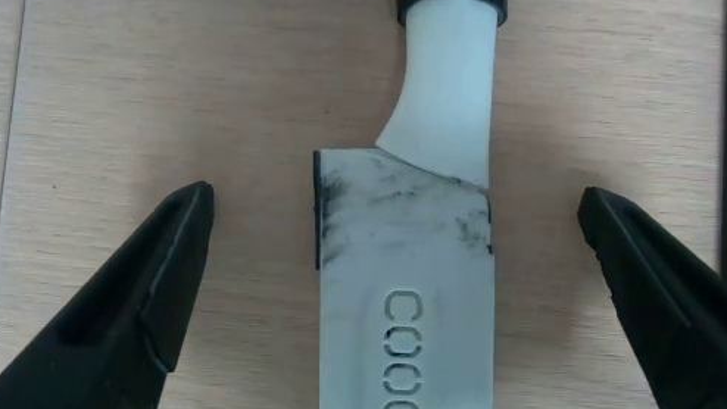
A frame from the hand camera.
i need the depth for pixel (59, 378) 2.6 in.
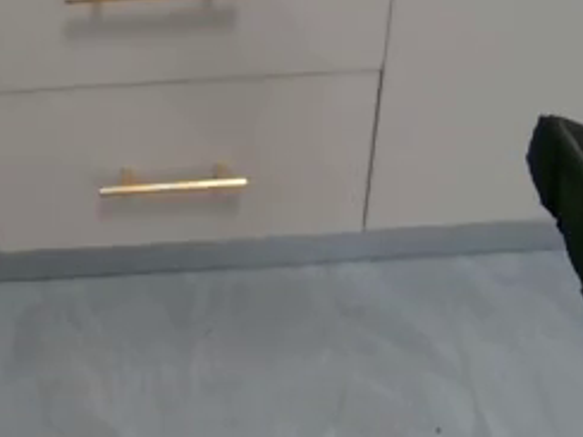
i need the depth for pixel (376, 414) 32.4 in.
